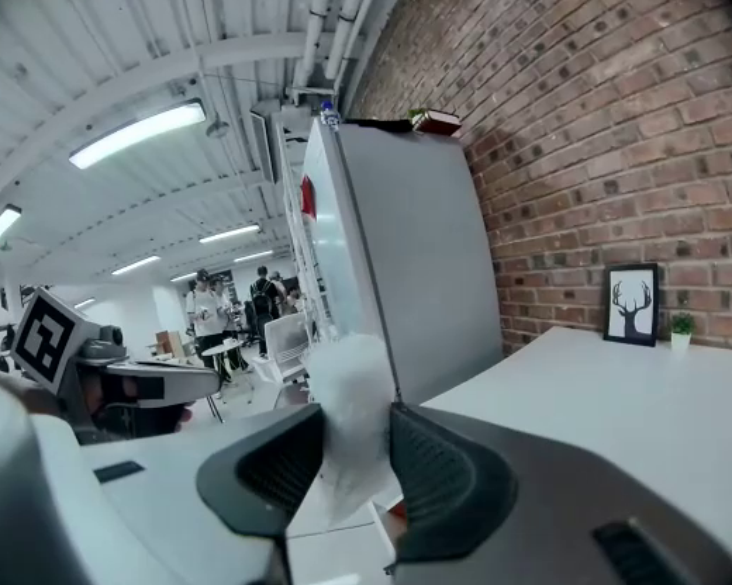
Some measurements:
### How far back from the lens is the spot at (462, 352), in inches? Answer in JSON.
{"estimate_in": 26.8}

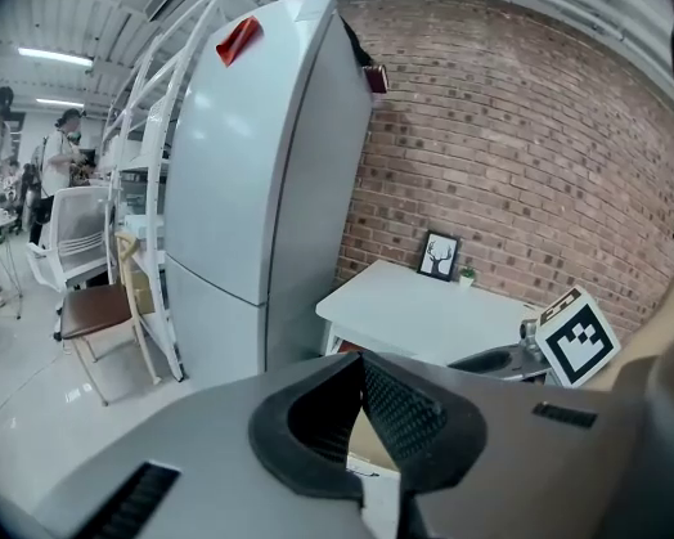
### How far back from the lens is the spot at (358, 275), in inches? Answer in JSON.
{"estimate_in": 25.4}

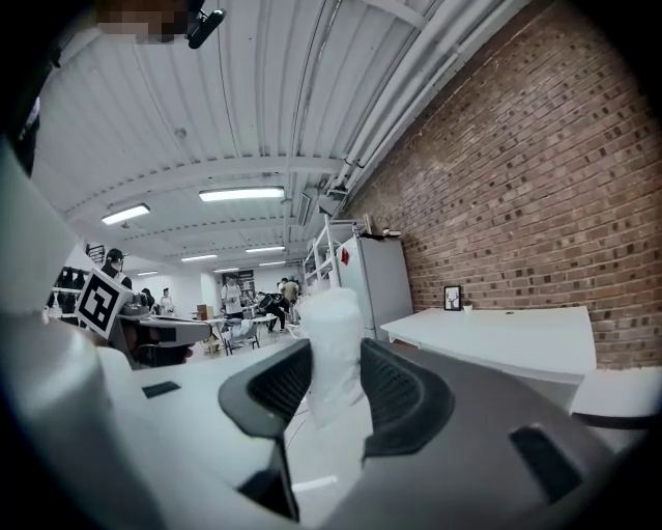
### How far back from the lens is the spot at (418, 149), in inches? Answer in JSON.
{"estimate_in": 47.1}

